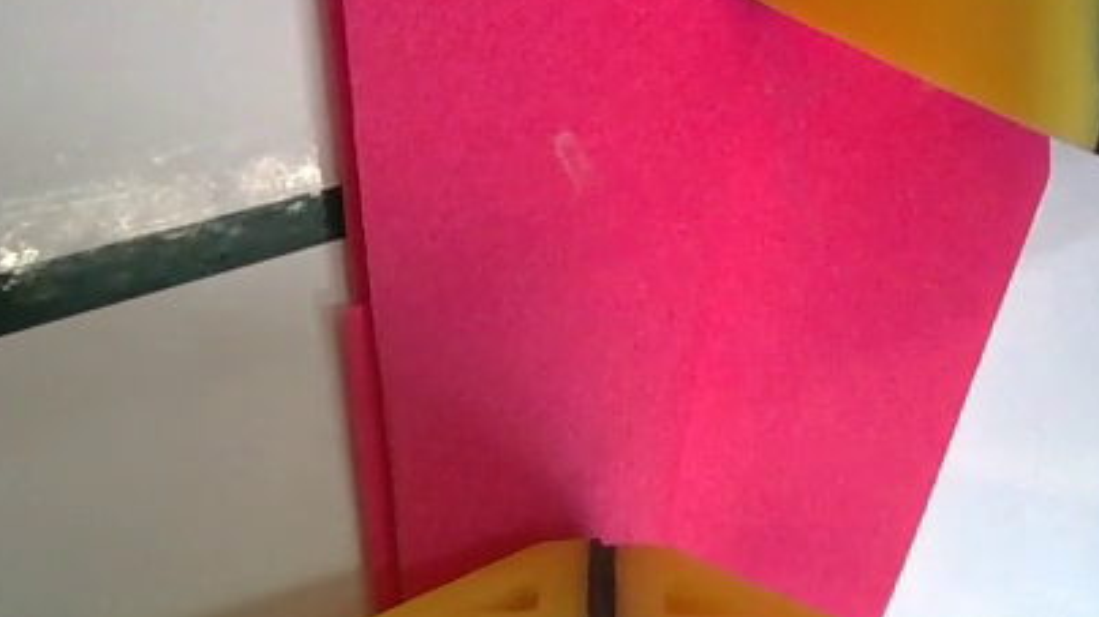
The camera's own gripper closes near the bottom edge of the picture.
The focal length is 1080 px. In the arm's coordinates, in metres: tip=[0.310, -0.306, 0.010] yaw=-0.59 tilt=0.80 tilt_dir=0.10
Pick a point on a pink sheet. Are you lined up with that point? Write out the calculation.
Pink sheet: at (689, 254)
Where the gripper would land, going straight down: (572, 586)
Offset right in the image ≈ 0.012 m
Offset up in the image ≈ 0.030 m
Image right, in the arm's axes = (cos(yaw), sin(yaw)) = (cos(-0.59), sin(-0.59)) = (0.831, -0.556)
Image up, in the arm's axes = (-sin(yaw), cos(yaw)) = (0.556, 0.831)
Move = offset right · image right + offset up · image up = 0.012 · (0.831, -0.556) + 0.030 · (0.556, 0.831) = (0.027, 0.018) m
Goal = tip + move = (0.310, -0.306) + (0.027, 0.018) = (0.337, -0.288) m
Length of the move = √(0.027² + 0.018²) = 0.032 m
Lined up (within 0.02 m)? 0.032 ≥ 0.02, so no
